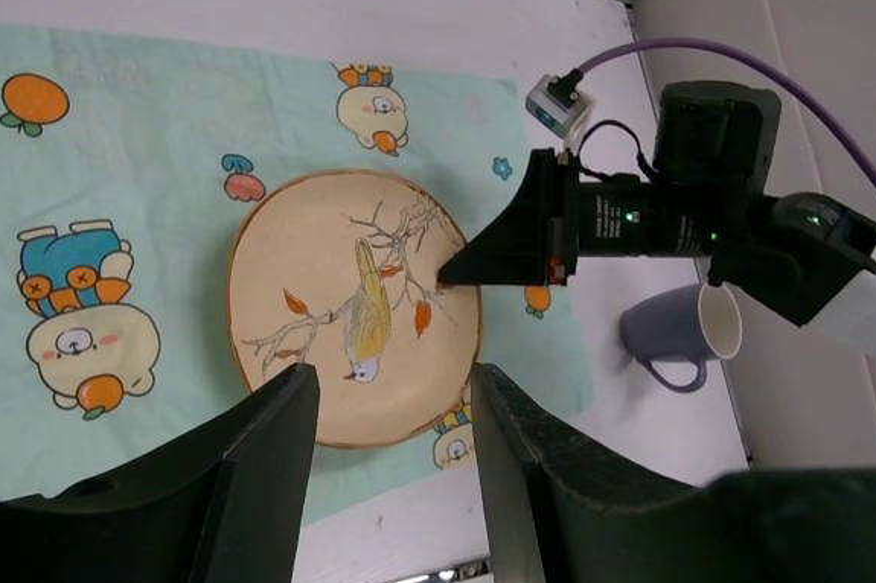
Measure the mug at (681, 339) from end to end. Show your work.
Real span ≈ 11.4 cm
Edge pixels: (638, 361), (738, 311)
Span in the image = sqrt((738 - 638)^2 + (361 - 311)^2) = 112 px
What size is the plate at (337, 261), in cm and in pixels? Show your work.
Real span ≈ 20.3 cm
Edge pixels: (354, 171), (354, 446)
Span in the image = 446 - 171 = 275 px
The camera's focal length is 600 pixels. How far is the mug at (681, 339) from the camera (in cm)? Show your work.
Depth = focal length * real span / span in the image = 600 * 11.4 / 112 = 61.1 cm
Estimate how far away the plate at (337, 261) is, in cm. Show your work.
Depth = focal length * real span / span in the image = 600 * 20.3 / 275 = 44.3 cm
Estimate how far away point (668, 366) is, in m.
0.72
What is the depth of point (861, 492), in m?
0.03
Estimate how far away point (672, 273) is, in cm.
76.2
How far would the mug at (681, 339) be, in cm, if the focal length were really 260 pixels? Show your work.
Depth = focal length * real span / span in the image = 260 * 11.4 / 112 = 26.5 cm
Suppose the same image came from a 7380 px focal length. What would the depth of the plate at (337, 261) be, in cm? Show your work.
Depth = focal length * real span / span in the image = 7380 * 20.3 / 275 = 544.8 cm
